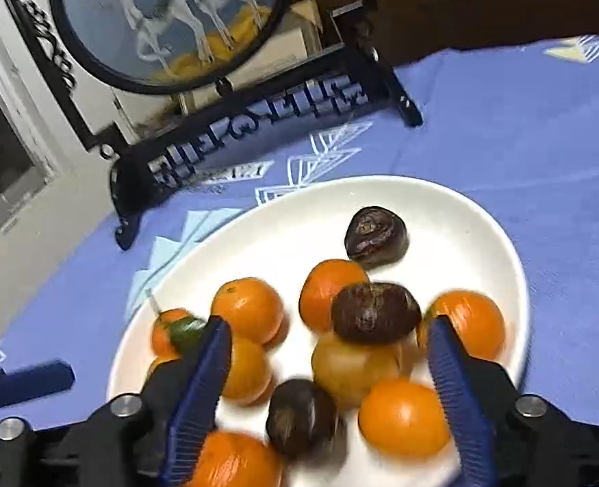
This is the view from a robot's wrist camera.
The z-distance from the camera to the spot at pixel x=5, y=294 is 43.2 inches.
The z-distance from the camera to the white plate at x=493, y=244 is 8.3 inches.
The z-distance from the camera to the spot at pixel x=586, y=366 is 6.4 inches.
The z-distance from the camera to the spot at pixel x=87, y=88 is 50.9 inches.
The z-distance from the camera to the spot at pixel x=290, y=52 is 47.4 inches.
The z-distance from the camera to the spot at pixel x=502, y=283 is 7.6 inches.
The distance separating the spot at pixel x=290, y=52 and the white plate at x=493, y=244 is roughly 45.7 inches.
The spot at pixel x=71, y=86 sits 18.2 inches from the camera.
